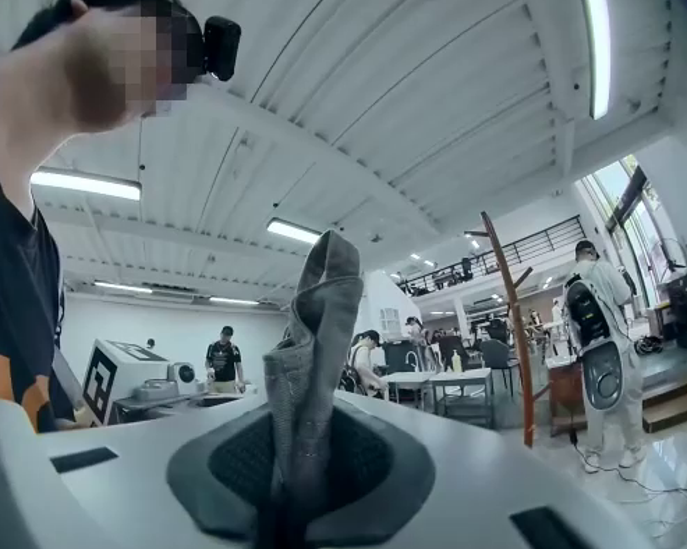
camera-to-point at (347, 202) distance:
2.5 m
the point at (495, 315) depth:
6.2 m
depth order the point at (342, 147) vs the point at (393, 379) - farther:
the point at (393, 379)
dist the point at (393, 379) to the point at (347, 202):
2.6 m
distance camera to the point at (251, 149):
1.5 m
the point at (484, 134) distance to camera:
1.7 m
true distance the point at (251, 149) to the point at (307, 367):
2.0 m
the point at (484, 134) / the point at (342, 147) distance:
1.4 m
